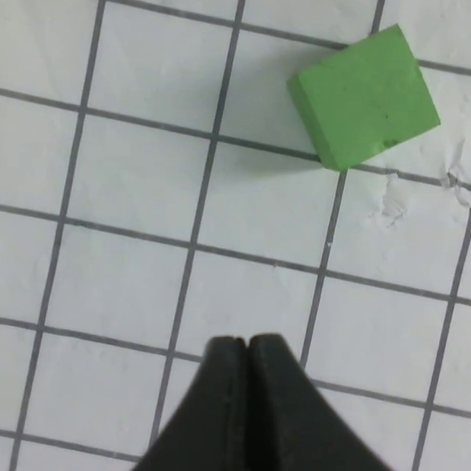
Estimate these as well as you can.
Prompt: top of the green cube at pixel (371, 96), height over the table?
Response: 0.036 m

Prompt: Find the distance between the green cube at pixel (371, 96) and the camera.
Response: 0.211 m

